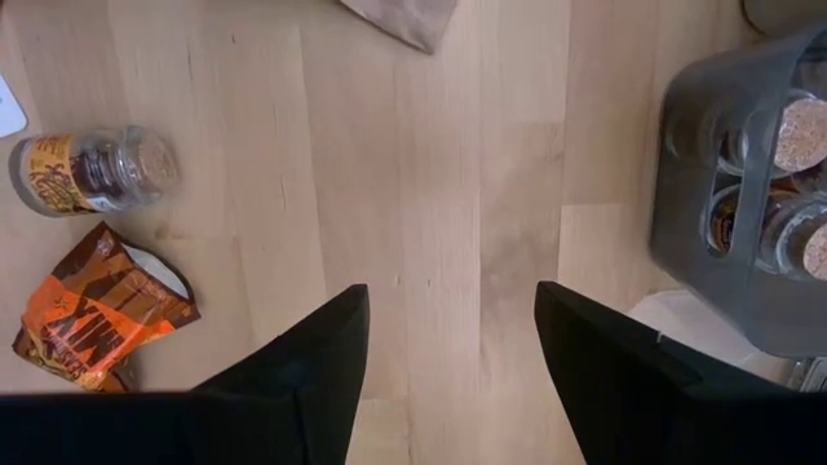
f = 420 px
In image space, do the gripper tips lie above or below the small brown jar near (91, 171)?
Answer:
below
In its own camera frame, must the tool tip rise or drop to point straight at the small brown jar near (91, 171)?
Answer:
up
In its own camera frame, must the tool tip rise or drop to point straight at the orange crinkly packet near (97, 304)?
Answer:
down
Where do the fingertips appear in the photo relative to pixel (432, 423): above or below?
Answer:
above
